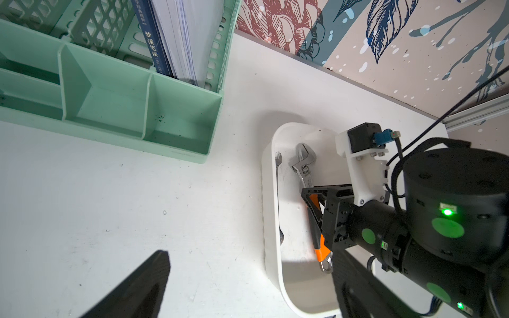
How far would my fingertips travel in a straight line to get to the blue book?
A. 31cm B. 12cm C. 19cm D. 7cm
C

